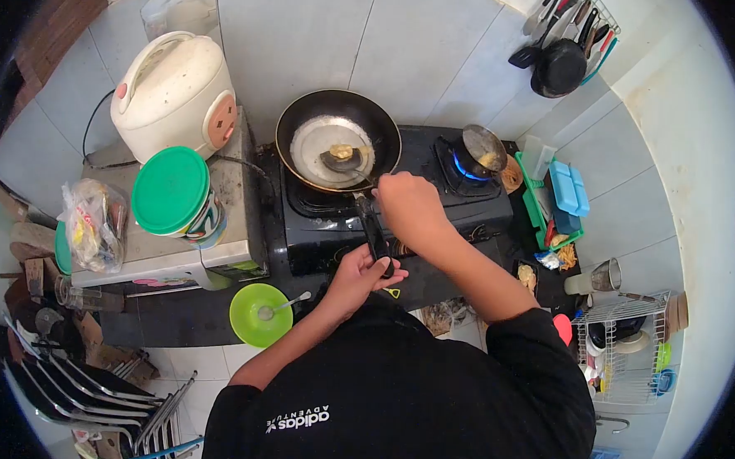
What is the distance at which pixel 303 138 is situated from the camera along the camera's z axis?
592mm

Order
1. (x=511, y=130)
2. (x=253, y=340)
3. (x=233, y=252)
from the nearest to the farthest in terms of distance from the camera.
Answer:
(x=233, y=252), (x=253, y=340), (x=511, y=130)

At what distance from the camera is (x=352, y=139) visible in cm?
62.9

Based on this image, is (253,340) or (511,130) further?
(511,130)

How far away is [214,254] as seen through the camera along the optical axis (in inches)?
14.19

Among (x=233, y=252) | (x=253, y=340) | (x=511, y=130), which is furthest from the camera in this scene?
(x=511, y=130)

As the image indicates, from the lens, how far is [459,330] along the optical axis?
144.9cm

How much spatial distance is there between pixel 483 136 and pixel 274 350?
77.3cm

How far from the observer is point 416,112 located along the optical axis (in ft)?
2.504

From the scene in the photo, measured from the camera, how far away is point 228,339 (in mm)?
545

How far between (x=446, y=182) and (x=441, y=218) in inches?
16.57

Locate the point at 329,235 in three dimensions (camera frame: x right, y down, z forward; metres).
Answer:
(-0.086, 0.013, 0.576)

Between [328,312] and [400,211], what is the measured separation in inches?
7.15

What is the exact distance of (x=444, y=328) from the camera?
1.455 m

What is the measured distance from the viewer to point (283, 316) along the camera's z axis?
0.586 meters

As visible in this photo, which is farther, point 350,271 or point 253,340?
point 253,340

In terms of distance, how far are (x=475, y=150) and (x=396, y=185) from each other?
1.596 feet

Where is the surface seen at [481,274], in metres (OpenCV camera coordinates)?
(0.154, 0.062, 0.317)

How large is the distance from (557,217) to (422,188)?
0.836 metres

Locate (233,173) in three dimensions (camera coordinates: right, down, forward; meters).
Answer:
(-0.240, -0.100, 0.406)

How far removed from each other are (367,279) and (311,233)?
0.240 metres

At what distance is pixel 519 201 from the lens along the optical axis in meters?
0.938
